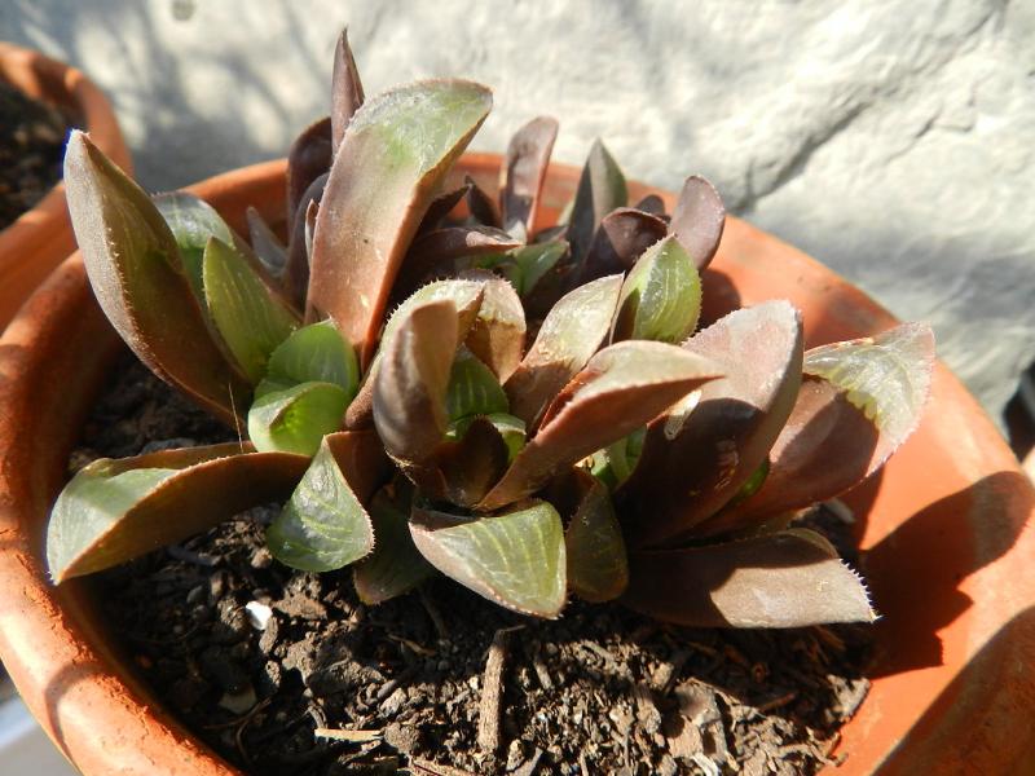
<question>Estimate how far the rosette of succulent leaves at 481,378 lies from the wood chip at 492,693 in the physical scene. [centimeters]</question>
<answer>4.3 cm</answer>
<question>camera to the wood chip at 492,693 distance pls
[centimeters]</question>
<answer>16.8 cm</answer>
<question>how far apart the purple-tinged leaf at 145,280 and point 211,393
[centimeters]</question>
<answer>1.9 cm</answer>
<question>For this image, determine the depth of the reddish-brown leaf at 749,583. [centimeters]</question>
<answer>16.6 cm</answer>
